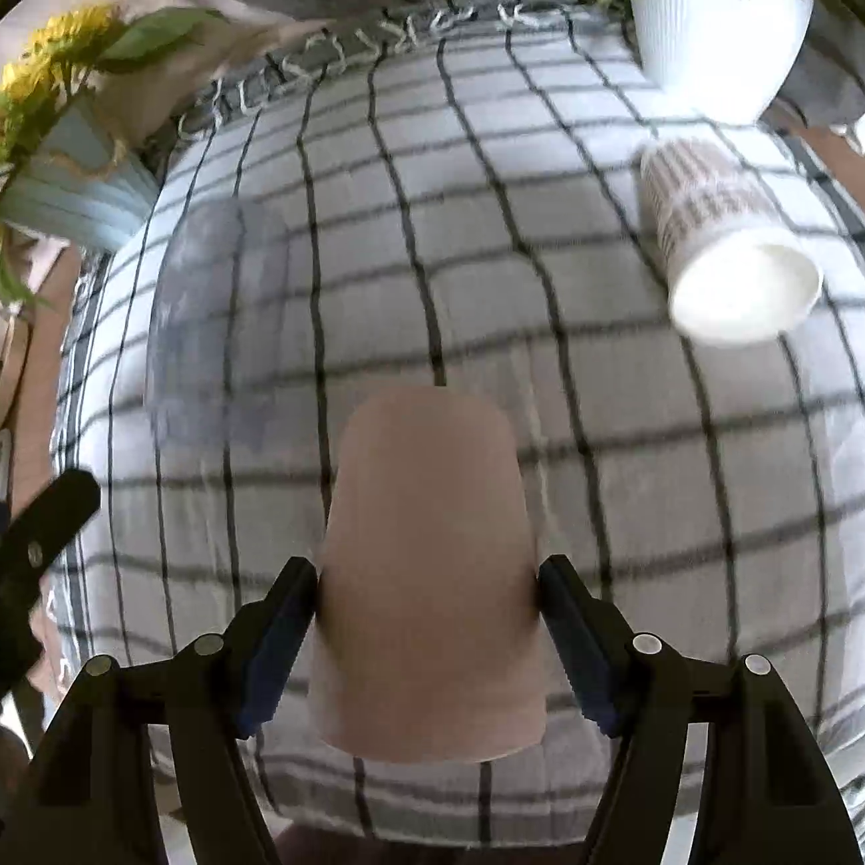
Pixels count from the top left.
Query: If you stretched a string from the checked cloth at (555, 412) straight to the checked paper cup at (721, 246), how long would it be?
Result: I'd say 3.8 inches.
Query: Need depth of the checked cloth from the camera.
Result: 6.5 inches.
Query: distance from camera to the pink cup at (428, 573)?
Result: I'd estimate 3.7 inches.
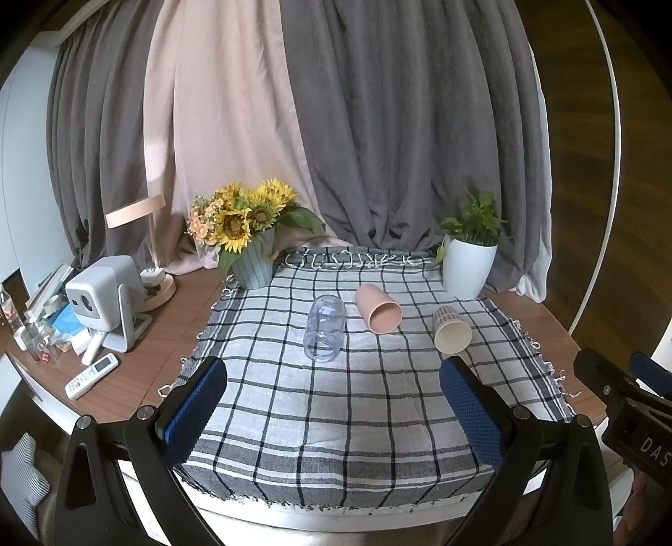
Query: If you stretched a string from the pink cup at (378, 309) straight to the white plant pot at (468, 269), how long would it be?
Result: I'd say 9.9 inches.
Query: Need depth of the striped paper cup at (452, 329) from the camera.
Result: 16.9 inches.
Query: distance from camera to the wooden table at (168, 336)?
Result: I'd estimate 19.6 inches.
